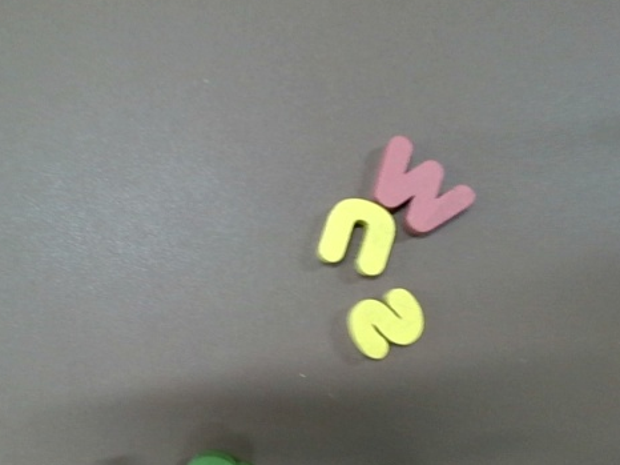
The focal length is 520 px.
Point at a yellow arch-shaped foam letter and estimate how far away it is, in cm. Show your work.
Position in the image: (350, 212)
Opposite edges: (324, 224), (391, 246)
Size in pixels = sqrt((391 - 324)^2 + (246 - 224)^2) = 71 px
Real size: about 2.4 cm
Depth = focal length * real size / size in pixels = 520 * 2.4 / 71 = 17.6 cm
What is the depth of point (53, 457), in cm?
17.7
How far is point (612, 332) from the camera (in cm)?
18.5
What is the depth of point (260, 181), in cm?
18.4
